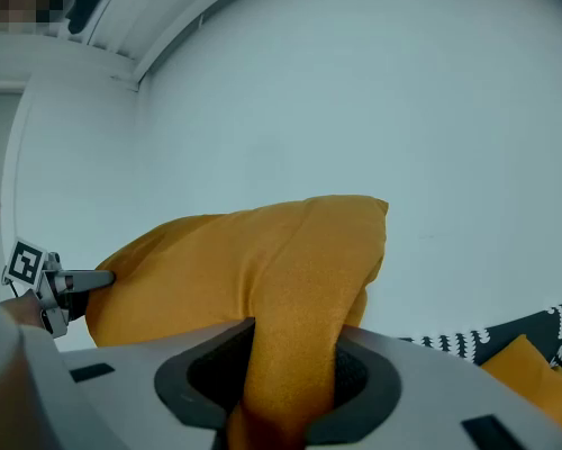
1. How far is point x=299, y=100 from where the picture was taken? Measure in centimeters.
Looks like 58.9 cm.
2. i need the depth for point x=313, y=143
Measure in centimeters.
58.2 cm or so.
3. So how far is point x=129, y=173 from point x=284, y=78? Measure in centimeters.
Looks like 162.9 cm.
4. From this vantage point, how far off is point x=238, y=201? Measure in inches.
Looks like 29.2 in.
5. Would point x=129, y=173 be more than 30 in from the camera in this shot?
yes
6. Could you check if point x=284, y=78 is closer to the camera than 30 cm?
no
